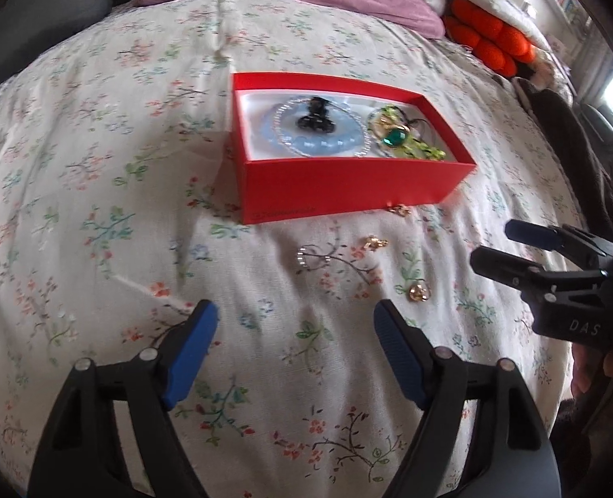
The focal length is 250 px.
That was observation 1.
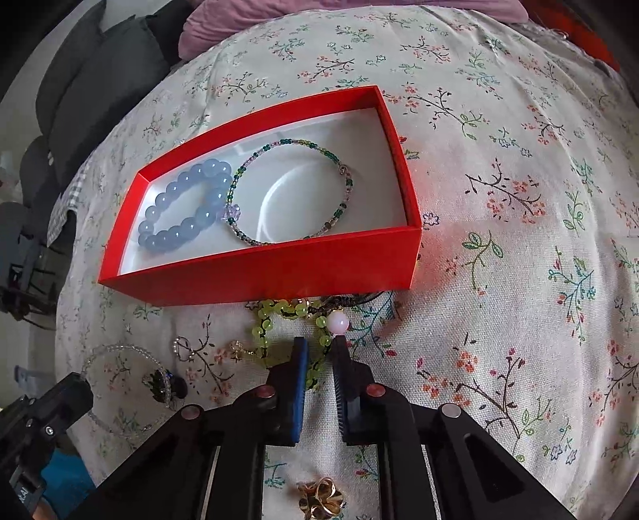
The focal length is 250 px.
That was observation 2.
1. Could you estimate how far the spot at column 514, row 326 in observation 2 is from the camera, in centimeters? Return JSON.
{"answer_cm": 9.1}
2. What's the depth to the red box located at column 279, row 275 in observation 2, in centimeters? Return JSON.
{"answer_cm": 9.8}
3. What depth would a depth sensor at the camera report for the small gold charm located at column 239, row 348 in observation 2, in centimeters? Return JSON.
{"answer_cm": 13.0}
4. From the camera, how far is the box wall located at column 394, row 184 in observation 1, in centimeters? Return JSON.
{"answer_cm": 15.7}
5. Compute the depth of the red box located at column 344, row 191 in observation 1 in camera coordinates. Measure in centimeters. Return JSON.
{"answer_cm": 14.9}
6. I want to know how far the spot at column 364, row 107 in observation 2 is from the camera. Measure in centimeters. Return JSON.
{"answer_cm": 10.6}
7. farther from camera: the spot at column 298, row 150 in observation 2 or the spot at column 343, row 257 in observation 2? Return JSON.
{"answer": "spot at column 298, row 150 in observation 2"}
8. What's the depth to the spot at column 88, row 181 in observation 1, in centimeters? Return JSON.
{"answer_cm": 12.9}
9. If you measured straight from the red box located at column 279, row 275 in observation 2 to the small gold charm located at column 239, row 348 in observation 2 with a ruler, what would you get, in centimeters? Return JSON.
{"answer_cm": 5.9}
